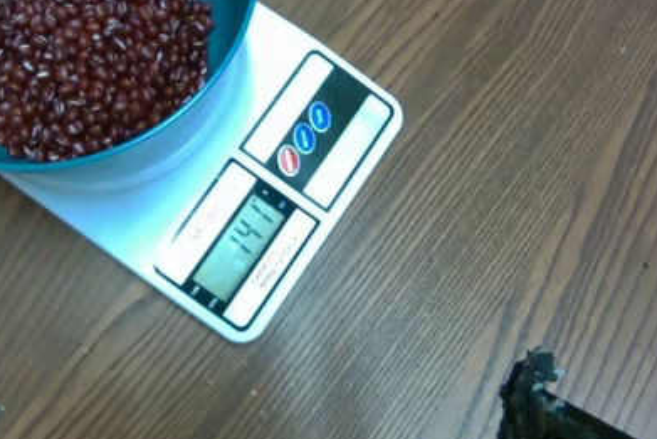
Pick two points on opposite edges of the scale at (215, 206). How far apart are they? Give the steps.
True size ~ 15.0 cm
Opposite edges: (124, 263), (295, 27)
Size in pixels = sqrt((295 - 124)**2 + (263 - 27)**2) = 291 px
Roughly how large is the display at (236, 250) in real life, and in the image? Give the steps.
True size ~ 5.0 cm
Opposite edges: (209, 290), (267, 206)
Size in pixels = sqrt((267 - 209)**2 + (290 - 206)**2) = 102 px
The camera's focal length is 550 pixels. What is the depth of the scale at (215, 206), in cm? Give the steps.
Depth = focal length * true size / size in pixels = 550 * 15.0 / 291 = 28.4 cm
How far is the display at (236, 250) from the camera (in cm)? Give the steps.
Depth = focal length * true size / size in pixels = 550 * 5.0 / 102 = 27.0 cm
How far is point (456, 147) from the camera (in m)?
0.30
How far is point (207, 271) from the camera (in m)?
0.27
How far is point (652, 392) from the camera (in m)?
0.28
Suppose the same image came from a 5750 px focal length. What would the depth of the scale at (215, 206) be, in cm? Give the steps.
Depth = focal length * true size / size in pixels = 5750 * 15.0 / 291 = 296.4 cm
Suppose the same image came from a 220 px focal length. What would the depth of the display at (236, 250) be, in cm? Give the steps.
Depth = focal length * true size / size in pixels = 220 * 5.0 / 102 = 10.8 cm
